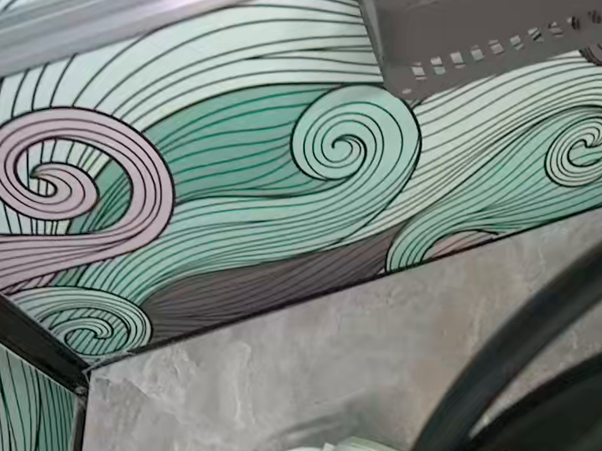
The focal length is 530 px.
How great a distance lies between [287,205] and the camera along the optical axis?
63.9 centimetres

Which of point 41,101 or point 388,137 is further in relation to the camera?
point 388,137

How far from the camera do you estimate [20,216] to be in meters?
0.611

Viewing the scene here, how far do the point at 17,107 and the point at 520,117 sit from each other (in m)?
0.497

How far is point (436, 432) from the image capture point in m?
0.073

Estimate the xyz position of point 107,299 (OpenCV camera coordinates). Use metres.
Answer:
(-0.237, 0.092, 0.709)

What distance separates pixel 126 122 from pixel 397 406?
0.389 metres

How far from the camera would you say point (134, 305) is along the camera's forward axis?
0.720 m

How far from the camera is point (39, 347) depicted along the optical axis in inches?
28.47

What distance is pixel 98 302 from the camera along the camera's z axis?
0.711 metres

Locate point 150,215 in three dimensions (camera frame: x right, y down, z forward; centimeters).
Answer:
(-16.0, -0.6, 62.9)

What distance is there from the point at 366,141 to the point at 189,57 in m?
0.193

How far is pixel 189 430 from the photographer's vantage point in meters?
0.643

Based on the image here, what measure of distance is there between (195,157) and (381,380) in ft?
1.010

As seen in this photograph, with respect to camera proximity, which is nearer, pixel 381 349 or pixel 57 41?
pixel 57 41

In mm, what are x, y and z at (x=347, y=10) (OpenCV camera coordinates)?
(46, -175, 497)

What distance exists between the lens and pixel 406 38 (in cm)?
34.2

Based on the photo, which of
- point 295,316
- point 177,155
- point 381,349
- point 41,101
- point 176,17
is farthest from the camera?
point 295,316

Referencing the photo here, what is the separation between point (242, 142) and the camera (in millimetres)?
580

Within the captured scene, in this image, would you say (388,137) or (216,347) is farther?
(216,347)

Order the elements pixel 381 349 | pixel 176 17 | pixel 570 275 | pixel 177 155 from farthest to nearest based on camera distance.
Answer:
pixel 381 349, pixel 177 155, pixel 176 17, pixel 570 275

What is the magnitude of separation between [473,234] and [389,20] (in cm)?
41.6

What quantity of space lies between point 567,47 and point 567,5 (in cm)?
2.7
